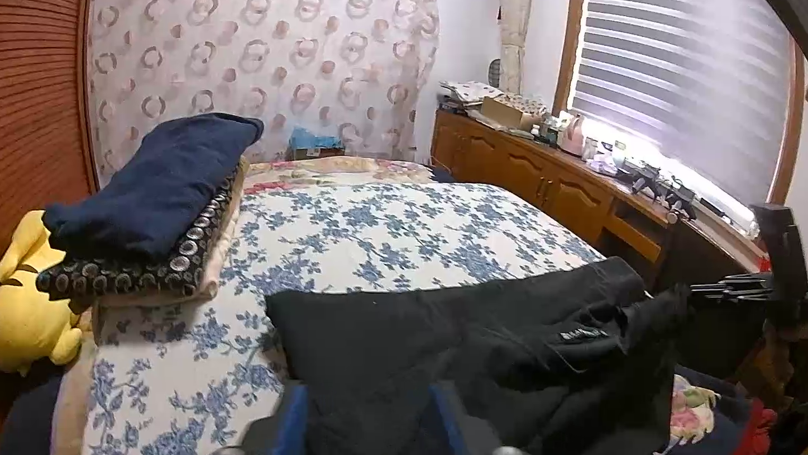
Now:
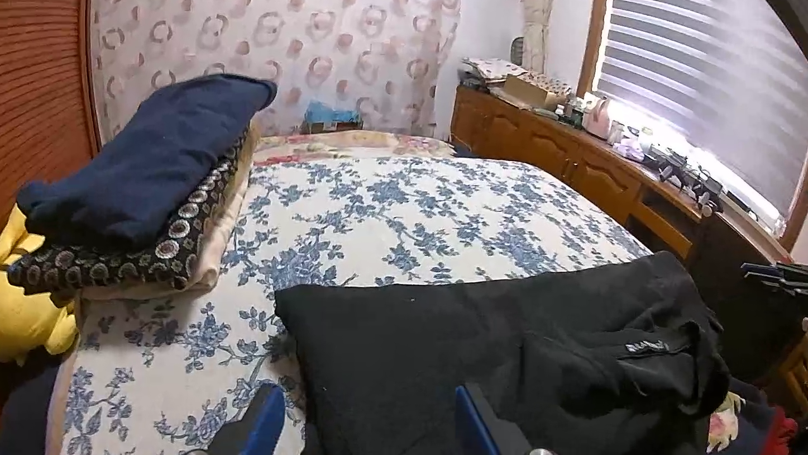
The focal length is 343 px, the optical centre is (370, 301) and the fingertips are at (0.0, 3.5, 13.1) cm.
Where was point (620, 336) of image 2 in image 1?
[556, 328]
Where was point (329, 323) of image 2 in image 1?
[306, 319]
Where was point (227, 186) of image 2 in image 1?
[224, 213]
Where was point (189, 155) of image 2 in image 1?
[192, 187]
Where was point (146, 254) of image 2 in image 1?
[162, 266]
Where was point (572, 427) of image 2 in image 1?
[504, 397]
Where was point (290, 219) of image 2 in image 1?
[276, 242]
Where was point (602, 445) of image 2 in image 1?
[540, 416]
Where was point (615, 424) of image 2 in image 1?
[551, 400]
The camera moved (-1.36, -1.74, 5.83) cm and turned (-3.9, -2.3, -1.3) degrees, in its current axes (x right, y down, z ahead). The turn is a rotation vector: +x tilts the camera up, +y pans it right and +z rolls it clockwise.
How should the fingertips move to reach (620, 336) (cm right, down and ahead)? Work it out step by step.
Match in image 1: (556, 328)
Lens distortion: too large to triangulate
Depth ≈ 21.4 cm
Right of the camera ≈ 19.4 cm
Down from the camera ≈ 2.7 cm
Offset = (right, down, depth) − fingertips = (19.4, 2.7, 21.4) − (0.0, 3.5, 13.1) = (19.4, -0.8, 8.3) cm
Between the fingers? no
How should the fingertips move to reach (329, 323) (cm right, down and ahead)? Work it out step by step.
Match in image 1: (306, 319)
Lens distortion: small
Without the rotation = (306, 319) rotated by (3.9, 2.3, 1.3) degrees = (320, 294)
Parallax in y = 294 − 323 = -29 px
Pixels from centre = 294 − 301 = -7 px
Depth = (focal length × move down − pixels from centre × move ahead) / parallax = (343 × (-1.74) − (-7) × 5.83) / (-29) = (-596.82 − (-40.81)) / (-29) = -556.01 / (-29) = 19.2 cm
Right of the camera = (x − centre x) × depth / focal length = (329 − 370) × 19.2 / 343 = -2.3 cm
Down from the camera = (y − centre y) × depth / focal length = (323 − 301) × 19.2 / 343 = 1.2 cm
Offset = (right, down, depth) − fingertips = (-2.3, 1.2, 19.2) − (0.0, 3.5, 13.1) = (-2.3, -2.3, 6.1) cm
Between the fingers? no
